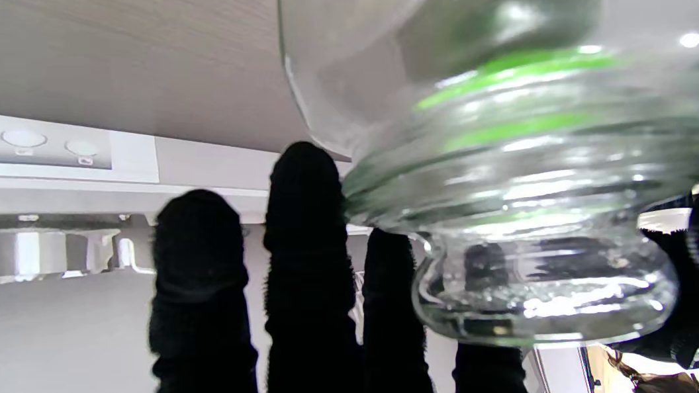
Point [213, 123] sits 40 cm from the camera.
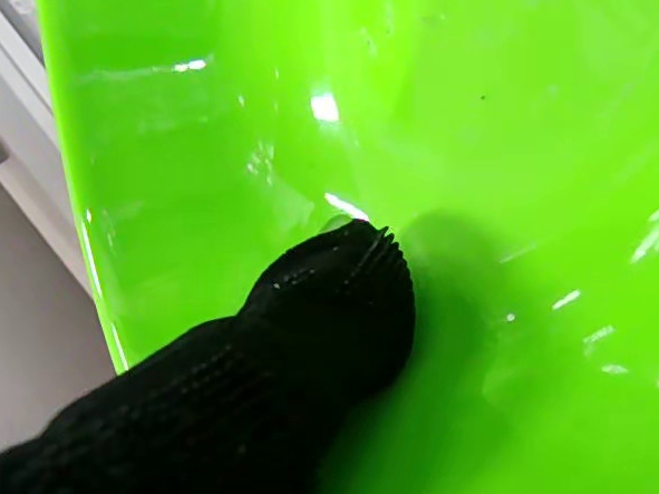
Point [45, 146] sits 38 cm from the camera.
